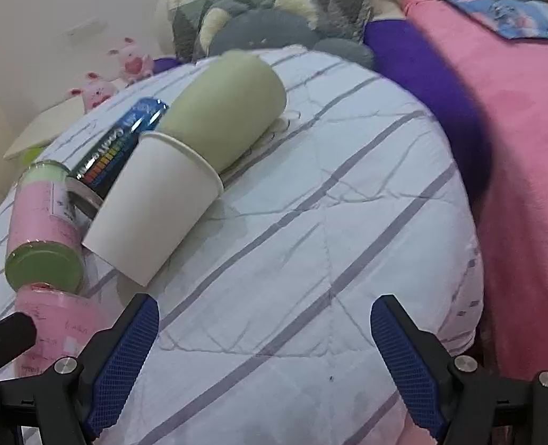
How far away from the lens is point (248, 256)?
0.666ft

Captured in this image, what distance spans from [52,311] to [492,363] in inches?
25.87

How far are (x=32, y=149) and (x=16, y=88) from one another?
2.052 ft

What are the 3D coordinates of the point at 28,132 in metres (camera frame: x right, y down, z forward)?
(-1.295, -0.471, 1.331)

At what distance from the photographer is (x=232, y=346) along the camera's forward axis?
0.167 meters

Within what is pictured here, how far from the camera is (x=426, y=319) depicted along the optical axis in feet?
0.527

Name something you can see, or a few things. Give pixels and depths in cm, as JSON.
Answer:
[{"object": "green cup", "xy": [227, 110], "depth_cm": 23.4}, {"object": "white cup", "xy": [153, 206], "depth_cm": 18.9}]

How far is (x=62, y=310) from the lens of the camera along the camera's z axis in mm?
145

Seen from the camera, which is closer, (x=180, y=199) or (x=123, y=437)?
(x=123, y=437)

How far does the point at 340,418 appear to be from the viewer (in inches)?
5.30

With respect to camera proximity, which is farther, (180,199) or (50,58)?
(50,58)

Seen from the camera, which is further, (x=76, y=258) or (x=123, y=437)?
(x=76, y=258)

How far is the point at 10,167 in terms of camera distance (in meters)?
1.553

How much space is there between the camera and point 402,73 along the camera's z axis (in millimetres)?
589

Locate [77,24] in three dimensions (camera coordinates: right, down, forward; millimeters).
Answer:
(-879, -888, 1074)

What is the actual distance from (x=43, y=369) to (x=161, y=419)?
2.69 inches

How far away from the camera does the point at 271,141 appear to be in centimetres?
27.6

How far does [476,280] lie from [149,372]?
25.2 centimetres
